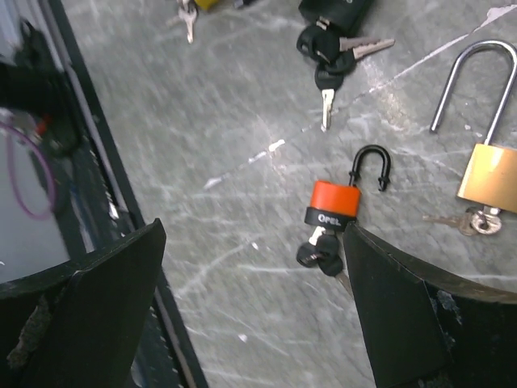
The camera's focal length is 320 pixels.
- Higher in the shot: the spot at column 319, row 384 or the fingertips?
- the fingertips
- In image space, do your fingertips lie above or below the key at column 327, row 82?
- below
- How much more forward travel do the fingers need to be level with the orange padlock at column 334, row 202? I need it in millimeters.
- 96 millimeters
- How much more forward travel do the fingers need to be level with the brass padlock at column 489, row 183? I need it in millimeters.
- 82 millimeters
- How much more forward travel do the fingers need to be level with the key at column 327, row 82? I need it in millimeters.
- 192 millimeters
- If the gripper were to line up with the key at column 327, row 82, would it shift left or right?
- right
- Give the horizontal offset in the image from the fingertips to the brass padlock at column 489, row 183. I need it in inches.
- right by 7.1 inches
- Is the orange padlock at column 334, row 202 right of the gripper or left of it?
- right
